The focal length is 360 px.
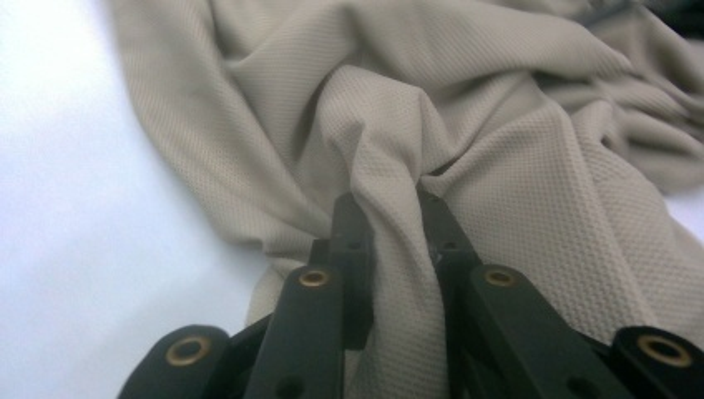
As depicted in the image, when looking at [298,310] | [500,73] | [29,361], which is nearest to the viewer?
[298,310]

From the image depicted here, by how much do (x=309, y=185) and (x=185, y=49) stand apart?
59mm

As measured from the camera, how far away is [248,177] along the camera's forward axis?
0.343 ft

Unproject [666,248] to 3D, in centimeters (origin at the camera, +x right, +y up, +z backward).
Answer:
(7.9, -1.2, -9.0)

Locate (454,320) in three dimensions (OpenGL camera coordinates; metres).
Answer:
(0.022, -0.026, -0.079)

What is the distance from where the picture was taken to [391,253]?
90 millimetres

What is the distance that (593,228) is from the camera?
9.0cm

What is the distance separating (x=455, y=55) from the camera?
0.433ft

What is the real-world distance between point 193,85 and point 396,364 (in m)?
0.099

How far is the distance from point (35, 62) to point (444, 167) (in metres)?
0.144

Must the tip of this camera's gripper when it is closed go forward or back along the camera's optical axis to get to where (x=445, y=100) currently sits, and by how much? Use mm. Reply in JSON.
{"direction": "forward", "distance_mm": 26}

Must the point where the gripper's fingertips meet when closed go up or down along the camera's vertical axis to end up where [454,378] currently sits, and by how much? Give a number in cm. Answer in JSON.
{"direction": "down", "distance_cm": 3.2}

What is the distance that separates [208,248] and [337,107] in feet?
0.176

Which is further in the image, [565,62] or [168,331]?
[565,62]

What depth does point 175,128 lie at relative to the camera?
10.6 centimetres

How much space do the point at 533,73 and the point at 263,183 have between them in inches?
4.45

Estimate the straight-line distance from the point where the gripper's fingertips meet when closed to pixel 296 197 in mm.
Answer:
30

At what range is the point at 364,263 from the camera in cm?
8.0

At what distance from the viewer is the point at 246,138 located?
0.107m

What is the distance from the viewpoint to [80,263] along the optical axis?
102 mm

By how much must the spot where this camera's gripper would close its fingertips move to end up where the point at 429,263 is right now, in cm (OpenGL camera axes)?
(0.9, -0.8, 2.8)

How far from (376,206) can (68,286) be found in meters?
0.088

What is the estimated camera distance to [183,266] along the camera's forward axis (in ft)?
0.359

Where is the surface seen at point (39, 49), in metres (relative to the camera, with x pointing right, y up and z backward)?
(-0.110, 0.053, -0.125)

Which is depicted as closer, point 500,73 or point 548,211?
point 548,211

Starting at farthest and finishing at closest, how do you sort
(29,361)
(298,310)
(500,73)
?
1. (500,73)
2. (29,361)
3. (298,310)

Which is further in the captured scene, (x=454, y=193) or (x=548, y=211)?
(x=454, y=193)
